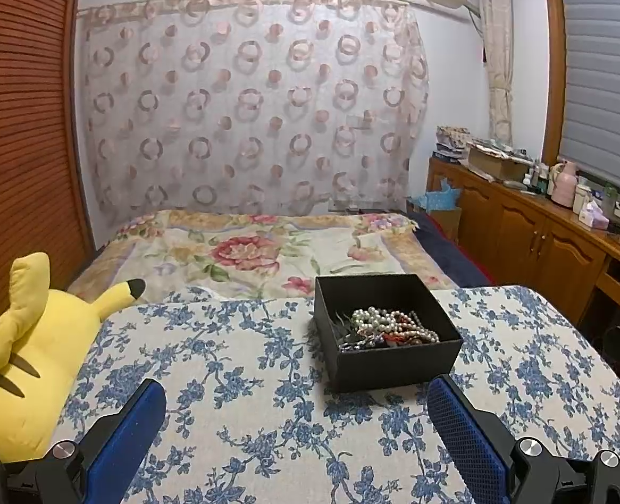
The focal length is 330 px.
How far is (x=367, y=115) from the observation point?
2056 millimetres

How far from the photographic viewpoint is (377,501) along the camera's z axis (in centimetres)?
19.0

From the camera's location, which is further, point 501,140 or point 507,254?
point 501,140

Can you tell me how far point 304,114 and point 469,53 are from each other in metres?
1.40

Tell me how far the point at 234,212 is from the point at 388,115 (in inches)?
49.30

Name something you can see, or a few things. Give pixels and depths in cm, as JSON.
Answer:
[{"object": "yellow plush toy", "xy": [32, 346], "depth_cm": 40.1}, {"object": "black open box", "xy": [396, 363], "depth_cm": 27.9}, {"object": "blue-flowered tablecloth", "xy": [277, 458], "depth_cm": 22.4}, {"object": "wooden sideboard", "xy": [548, 240], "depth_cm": 126.3}, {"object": "flowered quilt", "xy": [266, 251], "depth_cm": 121.1}]

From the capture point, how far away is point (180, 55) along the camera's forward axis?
167.8 centimetres

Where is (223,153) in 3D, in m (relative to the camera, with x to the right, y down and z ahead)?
(-0.550, -0.645, 2.006)

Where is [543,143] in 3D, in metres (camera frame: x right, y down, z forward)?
(1.484, -0.736, 1.622)

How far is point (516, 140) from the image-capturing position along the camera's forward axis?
1843mm

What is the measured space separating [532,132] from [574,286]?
3.753 feet

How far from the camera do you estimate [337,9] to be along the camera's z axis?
67.96 inches

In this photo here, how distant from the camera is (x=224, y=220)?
56.69 inches

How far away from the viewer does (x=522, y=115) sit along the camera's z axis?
1.74 m

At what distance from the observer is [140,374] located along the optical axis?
0.29 m

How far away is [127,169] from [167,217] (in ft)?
2.95

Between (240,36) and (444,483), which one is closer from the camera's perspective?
(444,483)

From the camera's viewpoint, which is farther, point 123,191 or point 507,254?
point 123,191
